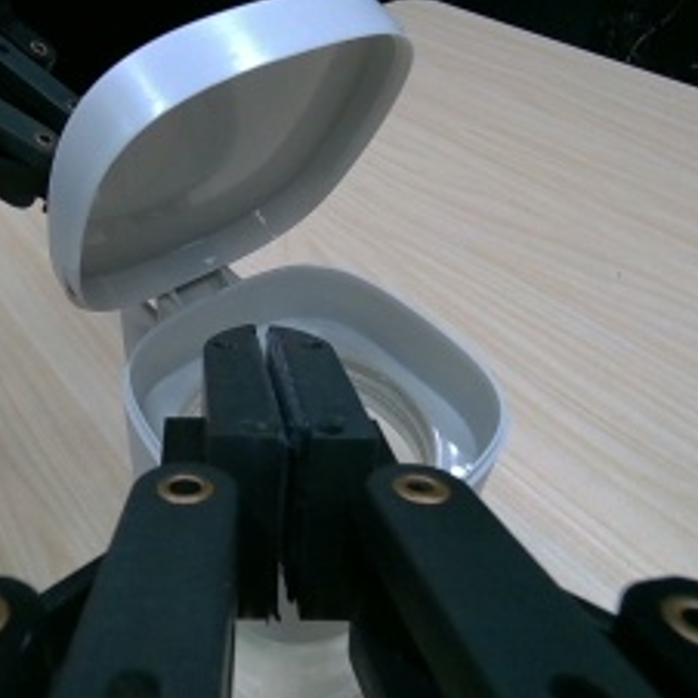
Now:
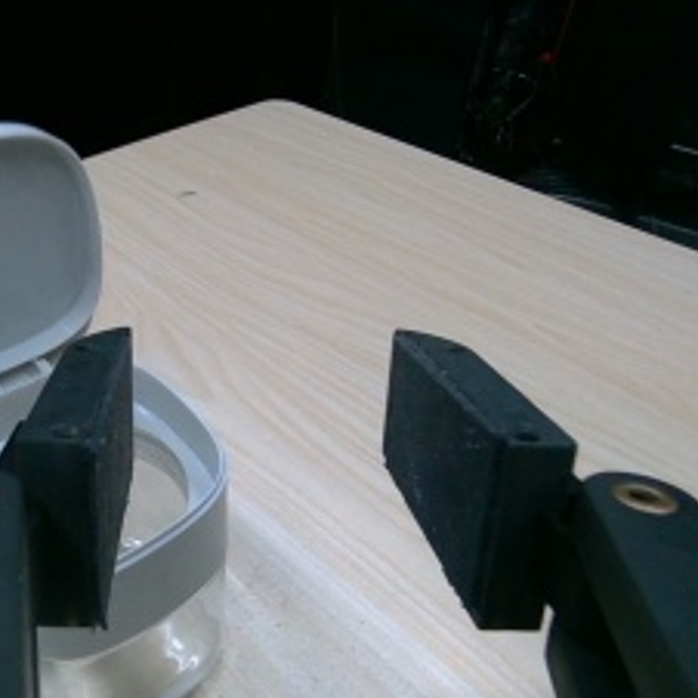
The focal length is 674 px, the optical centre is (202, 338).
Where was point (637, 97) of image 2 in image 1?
out of view
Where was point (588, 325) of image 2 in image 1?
out of view
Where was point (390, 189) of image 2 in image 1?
[563, 98]
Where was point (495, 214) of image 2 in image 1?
[696, 128]
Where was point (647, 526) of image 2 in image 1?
on the gripper
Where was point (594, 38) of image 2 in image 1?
out of view
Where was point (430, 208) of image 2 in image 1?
[614, 120]
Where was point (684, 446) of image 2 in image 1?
out of view
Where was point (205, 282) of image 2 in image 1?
[355, 195]
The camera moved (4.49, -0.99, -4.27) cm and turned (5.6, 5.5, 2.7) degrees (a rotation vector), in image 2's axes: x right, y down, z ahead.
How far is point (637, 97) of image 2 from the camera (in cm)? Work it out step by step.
In image 1: out of view, so can't triangulate
Depth by eye ≈ 156.7 cm
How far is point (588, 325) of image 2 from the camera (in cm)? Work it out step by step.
In image 1: out of view, so can't triangulate
Depth by eye ≈ 40.3 cm
